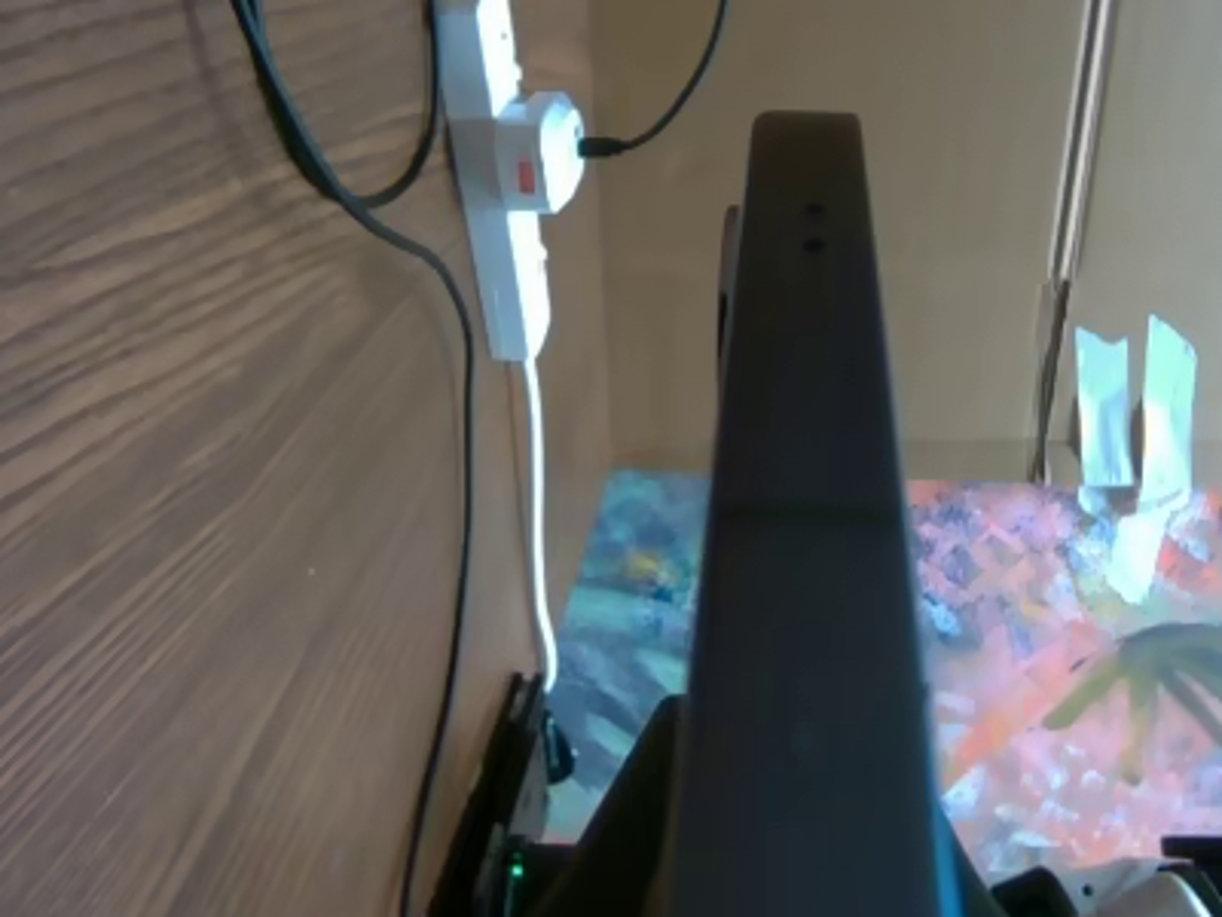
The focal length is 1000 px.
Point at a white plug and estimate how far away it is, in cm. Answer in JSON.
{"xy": [517, 132], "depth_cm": 48.3}
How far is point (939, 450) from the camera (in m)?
1.029
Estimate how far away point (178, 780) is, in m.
0.277
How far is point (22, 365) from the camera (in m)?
0.216
